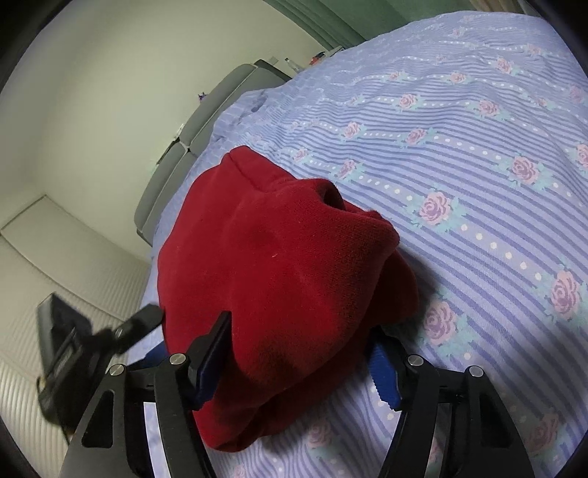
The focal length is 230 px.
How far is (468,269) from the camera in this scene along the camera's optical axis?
94 mm

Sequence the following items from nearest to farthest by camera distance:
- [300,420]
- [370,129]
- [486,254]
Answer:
[486,254] → [300,420] → [370,129]

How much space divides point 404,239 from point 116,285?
2521 mm

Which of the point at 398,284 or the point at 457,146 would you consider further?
the point at 457,146

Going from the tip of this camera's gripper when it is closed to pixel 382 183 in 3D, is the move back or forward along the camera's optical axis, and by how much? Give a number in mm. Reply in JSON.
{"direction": "forward", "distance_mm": 31}

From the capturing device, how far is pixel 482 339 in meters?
0.074

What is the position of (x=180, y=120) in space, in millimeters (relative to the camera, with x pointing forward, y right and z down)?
(1650, -1057, -1201)

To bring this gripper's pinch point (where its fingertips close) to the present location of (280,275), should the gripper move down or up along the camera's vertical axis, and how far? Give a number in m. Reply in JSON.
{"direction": "up", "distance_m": 0.028}

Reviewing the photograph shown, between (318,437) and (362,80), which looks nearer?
(318,437)

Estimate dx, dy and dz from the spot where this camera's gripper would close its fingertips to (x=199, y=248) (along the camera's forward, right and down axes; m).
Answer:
(0.011, -0.064, -0.039)

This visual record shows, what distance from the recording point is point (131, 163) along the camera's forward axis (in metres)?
1.661

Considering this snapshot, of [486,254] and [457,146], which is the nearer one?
[486,254]

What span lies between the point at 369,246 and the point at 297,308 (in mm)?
35

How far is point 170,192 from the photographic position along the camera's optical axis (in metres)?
1.671

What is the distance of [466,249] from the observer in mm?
99

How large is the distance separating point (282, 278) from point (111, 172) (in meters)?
2.509

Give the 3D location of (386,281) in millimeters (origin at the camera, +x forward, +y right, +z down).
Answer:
(93, 39, 13)

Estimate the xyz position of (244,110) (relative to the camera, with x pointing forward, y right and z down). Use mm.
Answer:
(1093, -286, -797)

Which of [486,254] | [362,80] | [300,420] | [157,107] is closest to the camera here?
[486,254]

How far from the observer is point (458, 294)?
9.4cm

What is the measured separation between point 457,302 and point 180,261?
173 millimetres

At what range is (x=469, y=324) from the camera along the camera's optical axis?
8.3 cm

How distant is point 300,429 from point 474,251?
0.147m

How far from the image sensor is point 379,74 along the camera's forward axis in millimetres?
238

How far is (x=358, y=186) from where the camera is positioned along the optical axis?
17.6 cm

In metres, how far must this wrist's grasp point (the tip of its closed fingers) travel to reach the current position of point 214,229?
0.073

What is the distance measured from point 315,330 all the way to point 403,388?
39mm
